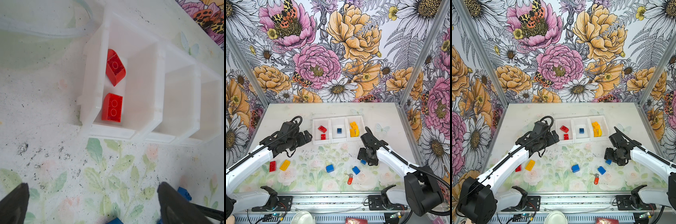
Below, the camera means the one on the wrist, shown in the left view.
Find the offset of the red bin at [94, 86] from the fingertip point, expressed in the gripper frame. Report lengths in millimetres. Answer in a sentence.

From the current fingertip position, the red bin at [94, 86] is reached by moving 1mm left, 39mm up and 116mm forward.

